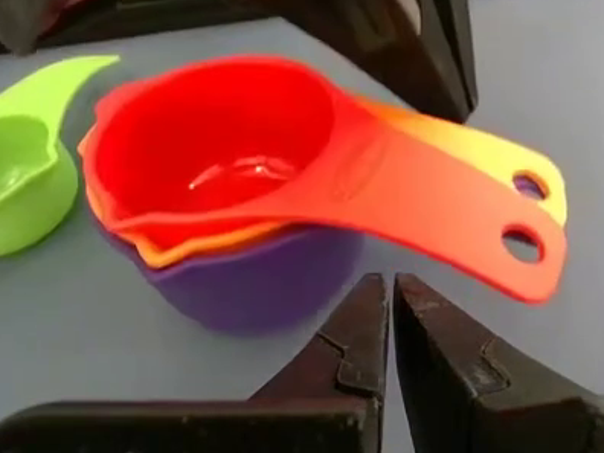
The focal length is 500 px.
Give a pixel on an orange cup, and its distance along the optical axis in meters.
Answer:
(205, 244), 0.124 meters

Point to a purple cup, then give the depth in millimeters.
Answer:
(247, 282), 136 millimeters

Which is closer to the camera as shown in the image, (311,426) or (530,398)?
(311,426)

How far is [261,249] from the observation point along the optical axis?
125 mm

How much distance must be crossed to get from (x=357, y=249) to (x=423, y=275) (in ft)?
0.08

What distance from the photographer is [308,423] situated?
0.04 metres

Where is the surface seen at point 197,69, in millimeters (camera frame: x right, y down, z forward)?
(-33, -50, 162)

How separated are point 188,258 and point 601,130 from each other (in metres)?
0.18

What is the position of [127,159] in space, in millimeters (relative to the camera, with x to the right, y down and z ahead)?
(-54, -21, 162)

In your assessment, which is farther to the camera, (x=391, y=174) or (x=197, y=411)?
(x=391, y=174)

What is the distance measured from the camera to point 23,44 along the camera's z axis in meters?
0.10

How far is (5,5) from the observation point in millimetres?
89

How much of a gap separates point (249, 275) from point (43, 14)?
7.3 cm

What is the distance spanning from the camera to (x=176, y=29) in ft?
1.05

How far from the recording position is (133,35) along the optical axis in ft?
1.07

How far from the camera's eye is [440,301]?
89 mm

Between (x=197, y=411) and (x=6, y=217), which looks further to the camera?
(x=6, y=217)

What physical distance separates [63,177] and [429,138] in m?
0.15

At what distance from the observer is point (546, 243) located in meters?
0.12
